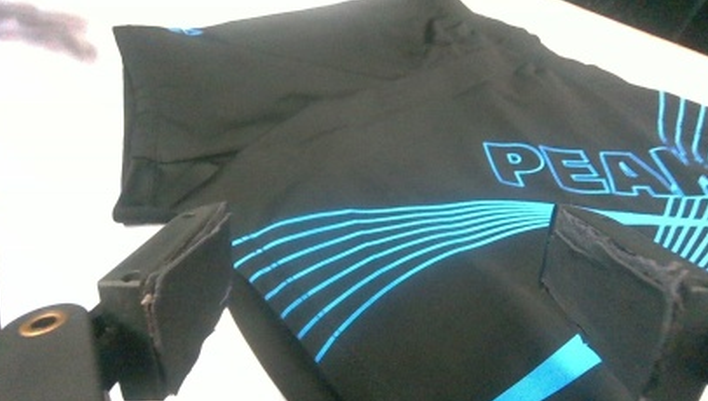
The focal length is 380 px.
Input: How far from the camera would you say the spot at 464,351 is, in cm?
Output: 14.6 cm
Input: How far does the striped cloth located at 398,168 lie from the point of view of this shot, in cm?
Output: 21.0 cm
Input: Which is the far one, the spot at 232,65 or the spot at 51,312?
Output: The spot at 232,65
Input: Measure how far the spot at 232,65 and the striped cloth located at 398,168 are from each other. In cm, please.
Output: 16.9 cm
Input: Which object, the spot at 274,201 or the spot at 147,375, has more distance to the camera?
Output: The spot at 274,201
